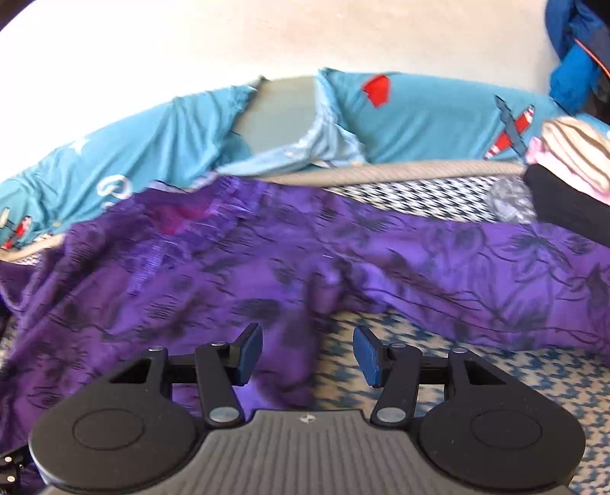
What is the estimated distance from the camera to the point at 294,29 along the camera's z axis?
37.7cm

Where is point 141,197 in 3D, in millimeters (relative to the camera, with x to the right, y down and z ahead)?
(-254, -104, 380)

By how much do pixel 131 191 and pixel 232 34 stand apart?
1.096 ft

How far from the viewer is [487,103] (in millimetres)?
398

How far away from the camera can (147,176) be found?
0.413 meters

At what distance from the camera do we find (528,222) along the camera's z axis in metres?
0.220

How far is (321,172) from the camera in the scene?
41.3 centimetres

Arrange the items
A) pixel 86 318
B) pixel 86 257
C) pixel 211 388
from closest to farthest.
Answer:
pixel 211 388 < pixel 86 318 < pixel 86 257

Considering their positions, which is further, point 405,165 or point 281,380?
point 405,165

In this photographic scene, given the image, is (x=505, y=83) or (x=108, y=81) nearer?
(x=108, y=81)

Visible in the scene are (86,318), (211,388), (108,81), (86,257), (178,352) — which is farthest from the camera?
(108,81)

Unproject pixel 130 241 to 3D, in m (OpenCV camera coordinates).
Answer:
(-0.244, -0.032, 0.341)

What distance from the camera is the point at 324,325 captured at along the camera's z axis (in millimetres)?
230

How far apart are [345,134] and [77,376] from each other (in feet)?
1.531

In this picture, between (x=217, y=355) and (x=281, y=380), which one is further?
(x=281, y=380)

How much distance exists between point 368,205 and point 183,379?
0.984 ft

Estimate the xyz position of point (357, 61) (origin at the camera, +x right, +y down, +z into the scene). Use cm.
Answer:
(9.6, -37.6, 42.4)

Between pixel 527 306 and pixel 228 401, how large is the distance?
0.231 metres

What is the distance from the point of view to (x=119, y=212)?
0.365 metres

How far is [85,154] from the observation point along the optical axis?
1.245 feet

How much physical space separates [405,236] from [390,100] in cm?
26.5

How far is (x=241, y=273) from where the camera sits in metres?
0.283

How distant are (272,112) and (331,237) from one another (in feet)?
0.784
